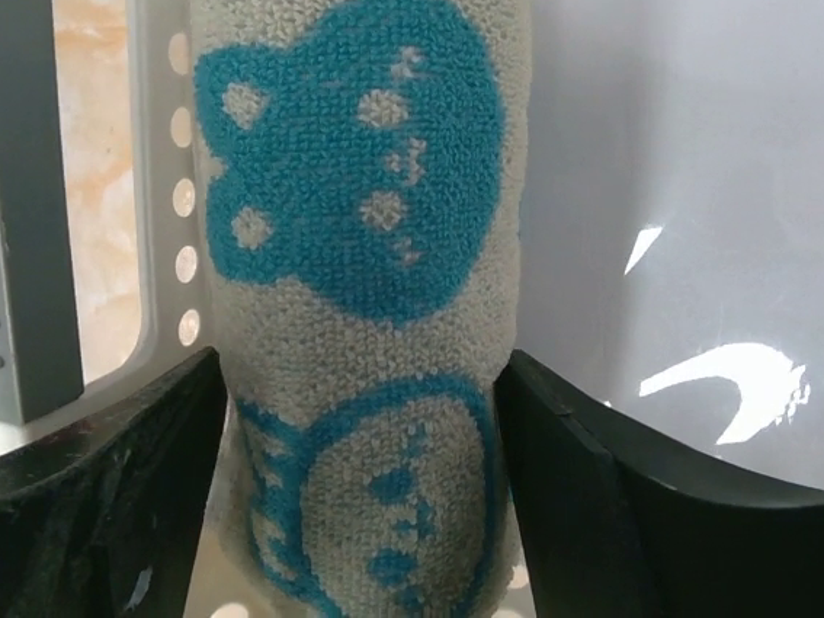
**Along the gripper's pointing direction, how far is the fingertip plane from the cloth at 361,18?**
That'd be 1.0 centimetres.

